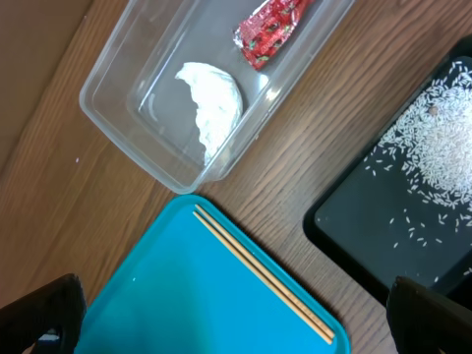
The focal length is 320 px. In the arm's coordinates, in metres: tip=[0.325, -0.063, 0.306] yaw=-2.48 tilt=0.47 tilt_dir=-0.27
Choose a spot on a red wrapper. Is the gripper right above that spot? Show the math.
Red wrapper: pixel (264, 32)
Going straight down, the gripper lands at: (309, 190)
Error right in the picture: about -0.054 m
Error up in the picture: about 0.189 m
Picture right, in the arm's axes = (cos(yaw), sin(yaw)) = (cos(-2.48), sin(-2.48)) = (-0.789, -0.614)
Picture up, in the arm's axes = (-sin(yaw), cos(yaw)) = (0.614, -0.789)
Move = error right * picture right + error up * picture up = -0.054 * (-0.789, -0.614) + 0.189 * (0.614, -0.789) = (0.159, -0.116) m
Target = tip + move = (0.325, -0.063) + (0.159, -0.116) = (0.484, -0.179) m
Distance to move = sqrt(0.159^2 + (-0.116)^2) = 0.197 m
Lined up (within 0.02 m)? 0.197 >= 0.02, so no
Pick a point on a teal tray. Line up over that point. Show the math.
Teal tray: pixel (183, 303)
Going straight down, the gripper lands at: (309, 190)
Error right in the picture: about -0.172 m
Error up in the picture: about -0.169 m
Picture right, in the arm's axes = (cos(yaw), sin(yaw)) = (cos(-2.48), sin(-2.48)) = (-0.789, -0.614)
Picture up, in the arm's axes = (-sin(yaw), cos(yaw)) = (0.614, -0.789)
Move = error right * picture right + error up * picture up = -0.172 * (-0.789, -0.614) + (-0.169) * (0.614, -0.789) = (0.032, 0.239) m
Target = tip + move = (0.325, -0.063) + (0.032, 0.239) = (0.357, 0.176) m
Distance to move = sqrt(0.032^2 + 0.239^2) = 0.241 m
Lined up already (within 0.02 m)? 0.241 >= 0.02, so no
